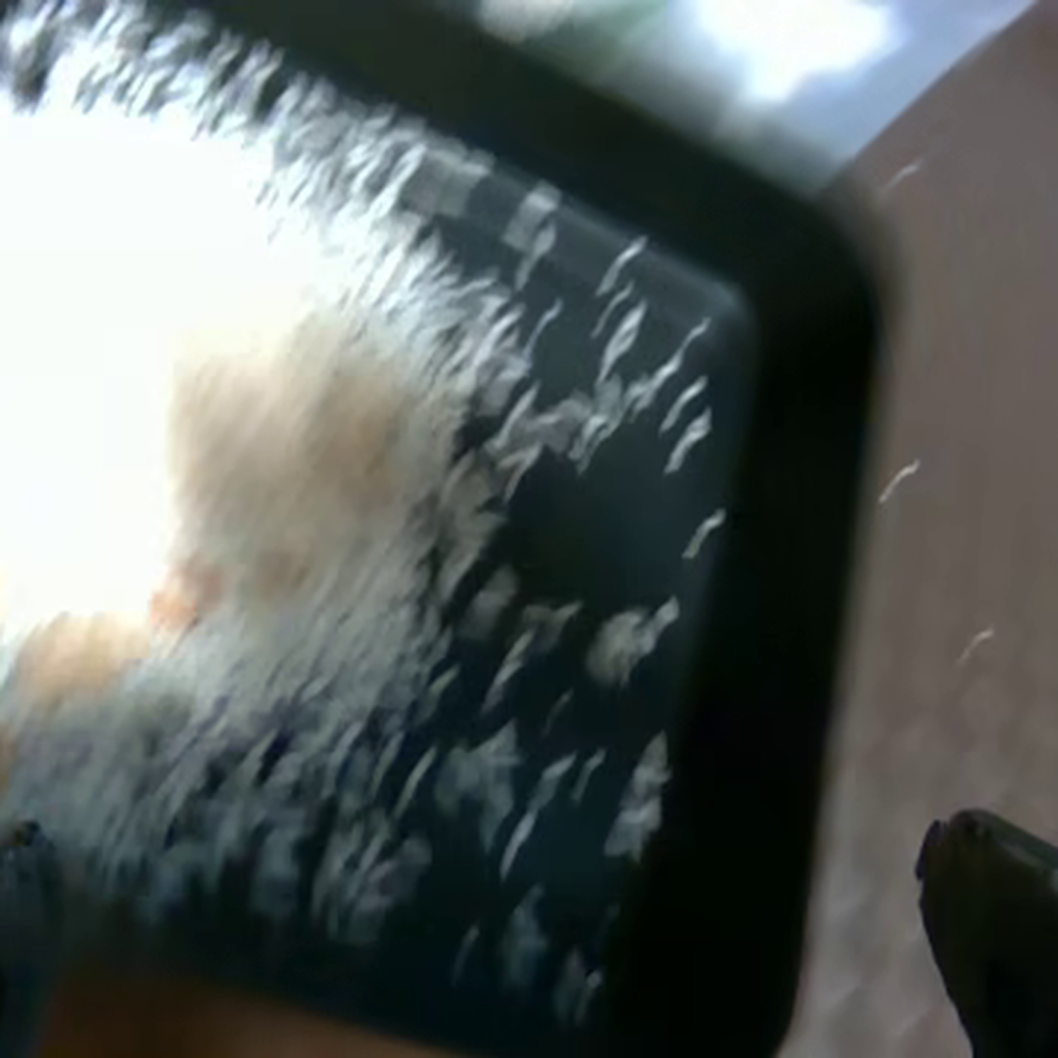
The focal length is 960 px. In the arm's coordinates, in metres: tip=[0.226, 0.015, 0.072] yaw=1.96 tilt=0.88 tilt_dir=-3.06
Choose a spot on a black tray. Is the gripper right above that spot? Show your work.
Black tray: pixel (750, 268)
Going straight down, the gripper lands at: (324, 882)
Offset right in the picture ≈ 0.091 m
Offset up in the picture ≈ 0.141 m
Picture right, in the arm's axes = (cos(yaw), sin(yaw)) = (cos(1.96), sin(1.96)) = (-0.379, 0.925)
Picture up, in the arm's axes = (-sin(yaw), cos(yaw)) = (-0.925, -0.379)
Move = offset right · picture right + offset up · picture up = 0.091 · (-0.379, 0.925) + 0.141 · (-0.925, -0.379) = (-0.165, 0.031) m
Goal = tip + move = (0.226, 0.015) + (-0.165, 0.031) = (0.061, 0.046) m
Distance to move = √((-0.165)² + 0.031²) = 0.168 m
Lined up (within 0.02 m)? 0.168 ≥ 0.02, so no
